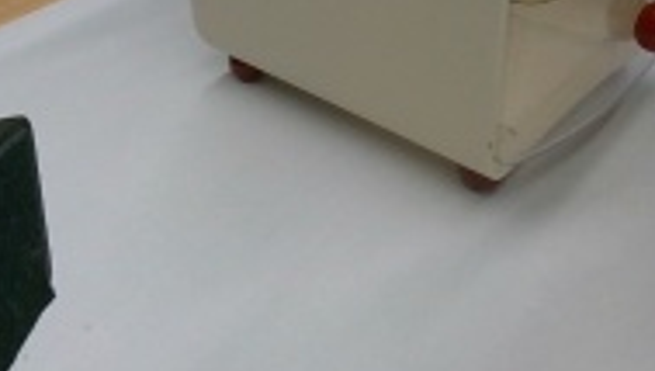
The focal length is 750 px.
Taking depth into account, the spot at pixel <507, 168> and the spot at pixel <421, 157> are 2 in apart.
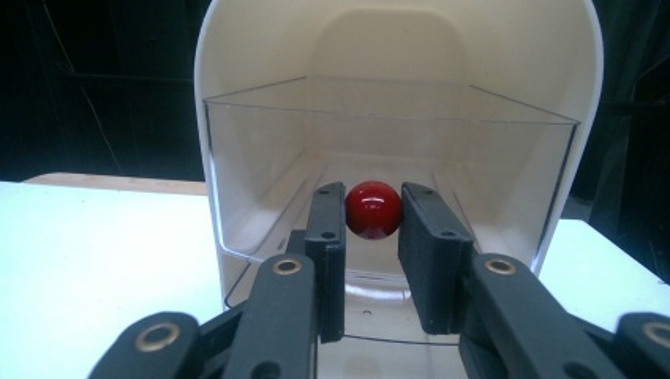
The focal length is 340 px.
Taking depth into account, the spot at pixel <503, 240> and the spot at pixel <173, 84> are 56 in apart.
